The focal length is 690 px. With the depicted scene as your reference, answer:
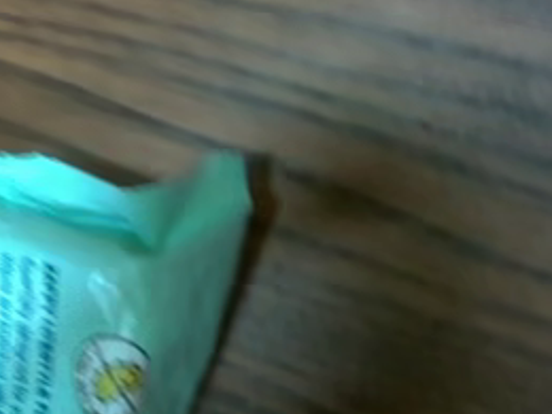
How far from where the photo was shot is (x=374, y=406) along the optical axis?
0.11m

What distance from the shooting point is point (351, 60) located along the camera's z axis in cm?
11.1

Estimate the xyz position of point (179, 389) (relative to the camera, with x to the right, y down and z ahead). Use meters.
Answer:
(-0.015, 0.028, 0.102)

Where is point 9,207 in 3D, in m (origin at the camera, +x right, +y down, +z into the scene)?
(-0.038, 0.000, 0.094)

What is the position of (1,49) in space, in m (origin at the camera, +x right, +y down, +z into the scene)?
(-0.048, -0.028, 0.117)

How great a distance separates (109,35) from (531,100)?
6.6 cm

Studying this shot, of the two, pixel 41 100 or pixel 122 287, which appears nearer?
pixel 122 287

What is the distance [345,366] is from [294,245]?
21 millimetres

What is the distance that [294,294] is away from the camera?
11.2 centimetres

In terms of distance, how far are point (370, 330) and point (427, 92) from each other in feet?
0.12

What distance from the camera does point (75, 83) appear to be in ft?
0.38

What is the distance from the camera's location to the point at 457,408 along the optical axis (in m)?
0.11

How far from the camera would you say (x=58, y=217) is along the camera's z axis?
93 mm

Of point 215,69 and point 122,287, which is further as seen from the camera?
point 215,69

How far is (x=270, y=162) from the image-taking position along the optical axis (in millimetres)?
112

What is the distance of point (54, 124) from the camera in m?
0.12

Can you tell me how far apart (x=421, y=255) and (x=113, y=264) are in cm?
4.8

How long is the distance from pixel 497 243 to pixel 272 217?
0.03m

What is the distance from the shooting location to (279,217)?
113mm

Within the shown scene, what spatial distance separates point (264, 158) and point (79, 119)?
3.2cm

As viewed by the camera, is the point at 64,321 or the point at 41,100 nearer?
the point at 64,321
